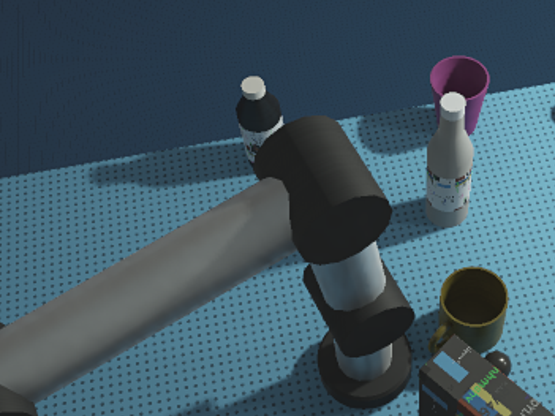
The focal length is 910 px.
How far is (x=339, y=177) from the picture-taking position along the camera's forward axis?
0.769 m

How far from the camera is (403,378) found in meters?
1.104

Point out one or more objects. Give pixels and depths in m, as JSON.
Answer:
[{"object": "bottle", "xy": [256, 116], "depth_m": 1.253}, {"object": "cup", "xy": [460, 81], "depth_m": 1.328}]

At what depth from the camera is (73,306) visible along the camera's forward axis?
2.571 ft

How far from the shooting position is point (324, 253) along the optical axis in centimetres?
80.5
